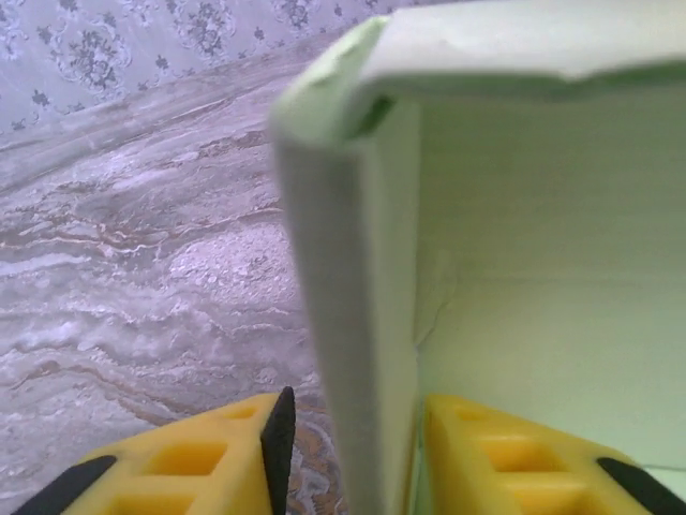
Q: Of the two, the spot at (95, 488) and the spot at (598, 407), which is closest to the camera? Tell me briefly.
A: I'd say the spot at (95, 488).
Q: How far is the spot at (490, 327) from me, looking through this camera? Tell me briefly.
A: The depth is 3.5 inches.
Q: I'd like to know the distance between the spot at (605, 218) and the spot at (472, 386). Tell me briefly.
A: Estimated: 1.9 inches.
